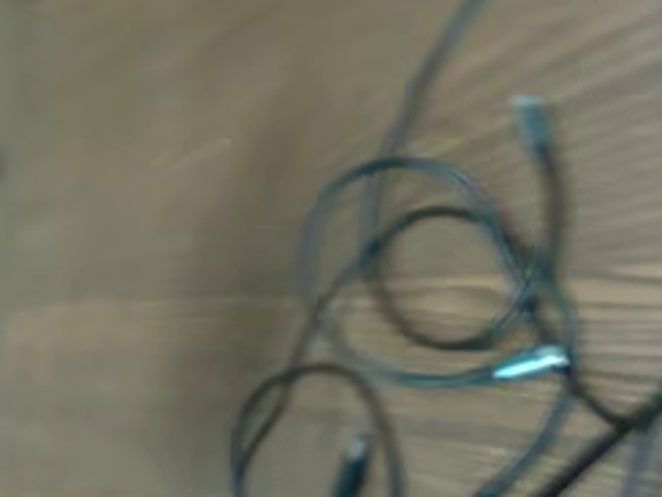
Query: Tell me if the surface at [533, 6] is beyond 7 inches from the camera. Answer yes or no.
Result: Yes
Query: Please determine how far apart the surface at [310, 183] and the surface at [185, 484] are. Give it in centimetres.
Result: 23.9 centimetres
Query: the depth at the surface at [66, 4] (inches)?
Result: 37.1 inches
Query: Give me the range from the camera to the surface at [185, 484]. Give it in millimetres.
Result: 630 millimetres
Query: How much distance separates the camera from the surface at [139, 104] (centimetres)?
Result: 77.1 centimetres
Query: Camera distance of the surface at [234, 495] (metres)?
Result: 0.584 metres
